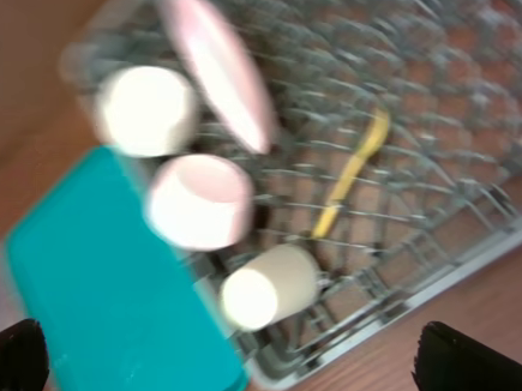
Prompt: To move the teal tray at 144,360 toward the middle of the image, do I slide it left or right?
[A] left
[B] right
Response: [B]

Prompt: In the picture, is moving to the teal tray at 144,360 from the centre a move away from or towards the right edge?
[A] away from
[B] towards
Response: [A]

